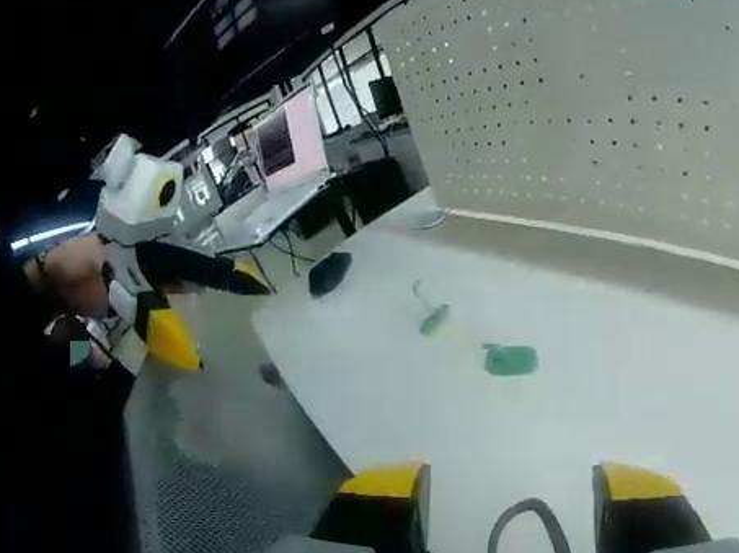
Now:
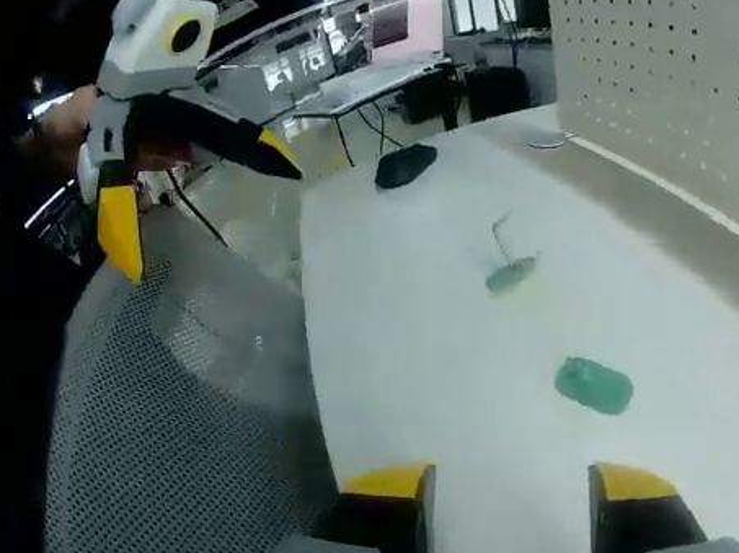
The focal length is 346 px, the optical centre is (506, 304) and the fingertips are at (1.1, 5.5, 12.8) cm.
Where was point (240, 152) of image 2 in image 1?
[220, 280]
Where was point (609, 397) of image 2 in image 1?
[523, 363]
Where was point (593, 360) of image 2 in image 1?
[507, 348]
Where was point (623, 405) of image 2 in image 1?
[534, 365]
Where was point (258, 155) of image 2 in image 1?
[235, 281]
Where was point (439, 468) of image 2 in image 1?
[432, 469]
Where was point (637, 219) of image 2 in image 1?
[521, 255]
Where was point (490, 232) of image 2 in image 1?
[412, 293]
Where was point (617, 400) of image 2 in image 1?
[529, 363]
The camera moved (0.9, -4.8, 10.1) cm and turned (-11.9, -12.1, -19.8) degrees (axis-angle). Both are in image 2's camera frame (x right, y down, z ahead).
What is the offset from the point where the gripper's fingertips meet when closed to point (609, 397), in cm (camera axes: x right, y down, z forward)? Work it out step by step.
In image 1: (523, 363)
Lens distortion: small
Corrected for the turn = (523, 363) rotated by (11.9, 12.1, 19.8) degrees = (587, 307)
Parallax in y = 307 - 397 = -90 px
Pixels from centre = 307 - 304 = 3 px
Depth = (focal length * move down - pixels from centre * move ahead) / parallax = (346 * (-4.8) - 3 * 10.1) / (-90) = (-1660.8 - 30.3) / (-90) = -1691.1 / (-90) = 18.8 cm
Right of the camera: about 5.9 cm
Down from the camera: about 5.4 cm
Offset = (right, down, depth) - fingertips = (5.9, 5.4, 18.8) - (1.1, 5.5, 12.8) = (4.8, -0.1, 6.0) cm
Between the fingers? no
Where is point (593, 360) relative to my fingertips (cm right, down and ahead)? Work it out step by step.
In image 1: (507, 348)
Lens distortion: small
Corrected for the turn = (507, 348) rotated by (11.9, 12.1, 19.8) degrees = (577, 288)
Parallax in y = 288 - 360 = -72 px
Pixels from centre = 288 - 304 = -16 px
Depth = (focal length * move down - pixels from centre * move ahead) / parallax = (346 * (-4.8) - (-16) * 10.1) / (-72) = (-1660.8 - (-161.6)) / (-72) = -1499.2 / (-72) = 20.8 cm
Right of the camera: about 5.4 cm
Down from the camera: about 3.5 cm
Offset = (right, down, depth) - fingertips = (5.4, 3.5, 20.8) - (1.1, 5.5, 12.8) = (4.3, -2.0, 8.0) cm
Between the fingers? no
